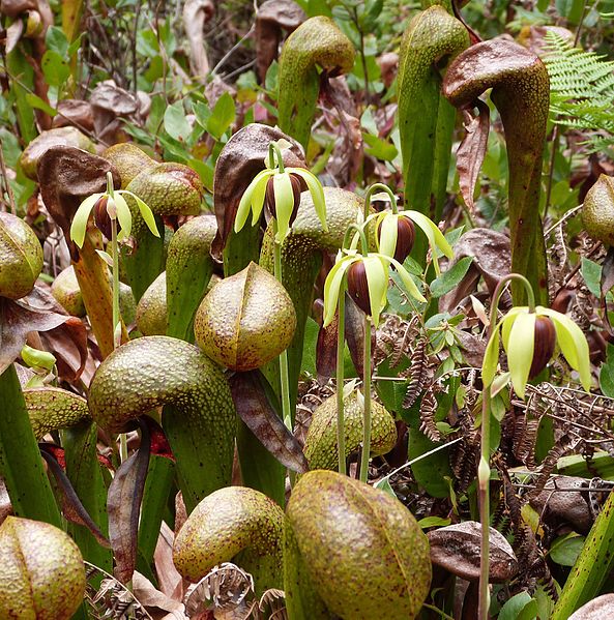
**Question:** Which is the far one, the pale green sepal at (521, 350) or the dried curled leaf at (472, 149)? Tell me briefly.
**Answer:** Probably the dried curled leaf.

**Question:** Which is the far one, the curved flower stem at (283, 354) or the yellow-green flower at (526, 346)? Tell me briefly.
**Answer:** Probably the curved flower stem.

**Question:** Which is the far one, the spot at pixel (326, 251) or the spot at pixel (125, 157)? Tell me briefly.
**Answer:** Probably the spot at pixel (125, 157).

